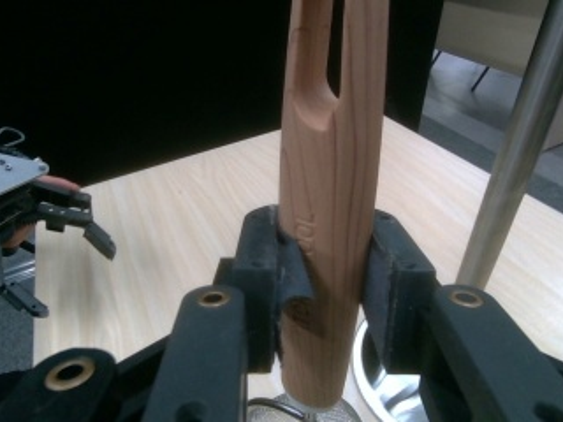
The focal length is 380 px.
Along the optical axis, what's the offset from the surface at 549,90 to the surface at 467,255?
By about 7.8cm.
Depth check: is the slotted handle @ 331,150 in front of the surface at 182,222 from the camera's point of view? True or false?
true
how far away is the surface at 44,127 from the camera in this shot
Around 81.1cm.
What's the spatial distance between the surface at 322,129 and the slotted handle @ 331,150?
I get 0.5cm.
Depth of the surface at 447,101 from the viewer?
Its depth is about 219.0cm.
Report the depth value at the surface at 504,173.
Roughly 19.6cm from the viewpoint.
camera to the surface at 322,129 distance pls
I'd estimate 7.7cm.
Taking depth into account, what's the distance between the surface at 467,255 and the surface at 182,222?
Best guess: 35.2cm.
